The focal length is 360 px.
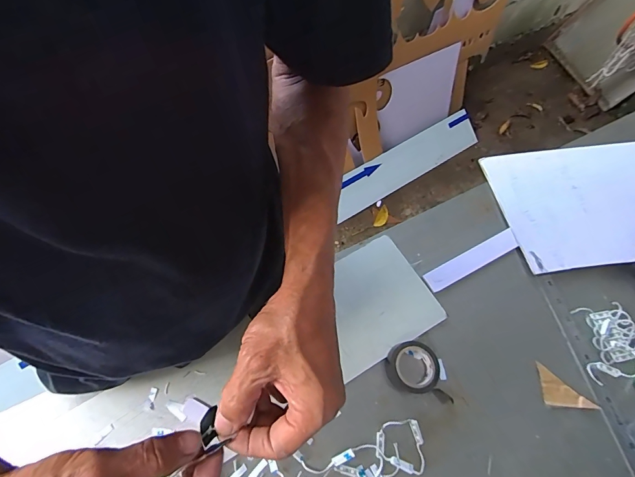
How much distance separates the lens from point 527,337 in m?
0.509

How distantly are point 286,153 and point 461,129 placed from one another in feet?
4.830

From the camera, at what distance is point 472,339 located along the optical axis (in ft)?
1.645

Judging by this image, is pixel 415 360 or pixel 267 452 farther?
pixel 415 360

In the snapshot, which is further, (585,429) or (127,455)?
(585,429)

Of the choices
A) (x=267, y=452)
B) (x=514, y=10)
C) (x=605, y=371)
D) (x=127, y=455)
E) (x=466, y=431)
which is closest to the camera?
(x=127, y=455)

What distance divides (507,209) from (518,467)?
34.3 centimetres

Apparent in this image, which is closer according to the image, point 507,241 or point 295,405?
point 295,405

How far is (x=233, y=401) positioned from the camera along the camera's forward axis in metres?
0.236

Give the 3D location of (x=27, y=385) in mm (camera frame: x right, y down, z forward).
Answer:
(-449, 227, 519)

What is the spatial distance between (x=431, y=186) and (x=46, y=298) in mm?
1462

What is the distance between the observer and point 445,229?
0.561 m

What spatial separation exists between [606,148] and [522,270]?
29.3cm

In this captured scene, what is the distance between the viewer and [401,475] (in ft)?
1.384

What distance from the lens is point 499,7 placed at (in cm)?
142.1

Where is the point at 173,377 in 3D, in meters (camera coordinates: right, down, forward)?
(-0.176, 0.169, 0.427)

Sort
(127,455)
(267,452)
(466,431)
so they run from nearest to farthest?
(127,455), (267,452), (466,431)

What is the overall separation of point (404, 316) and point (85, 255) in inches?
15.65

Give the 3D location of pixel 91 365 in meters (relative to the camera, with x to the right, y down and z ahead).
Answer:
(-0.189, 0.106, 0.286)

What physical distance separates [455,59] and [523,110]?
20.92 inches

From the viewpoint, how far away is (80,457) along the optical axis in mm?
202

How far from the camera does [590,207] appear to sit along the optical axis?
605 mm

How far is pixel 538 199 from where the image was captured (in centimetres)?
60.9
